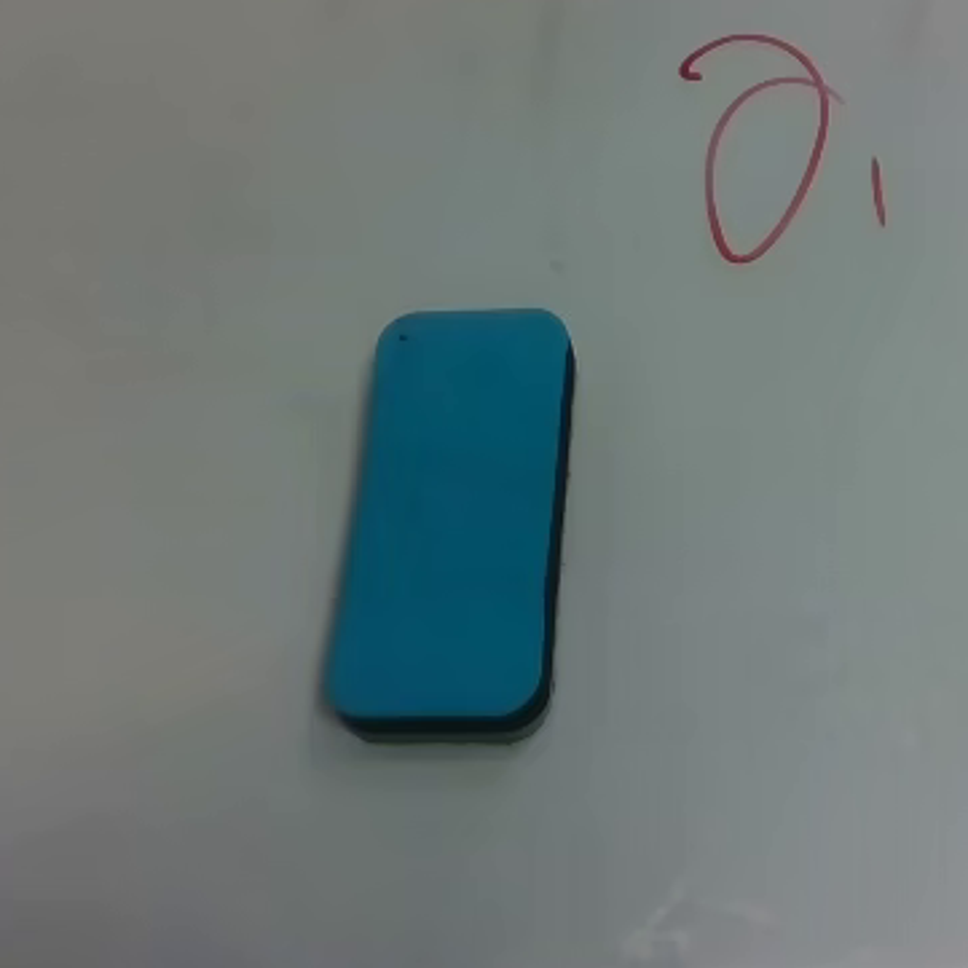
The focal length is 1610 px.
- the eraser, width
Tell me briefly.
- The eraser: about 5.4 cm.
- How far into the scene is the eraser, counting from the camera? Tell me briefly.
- 39.4 cm or so.
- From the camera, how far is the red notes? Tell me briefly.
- Close to 46.2 cm.
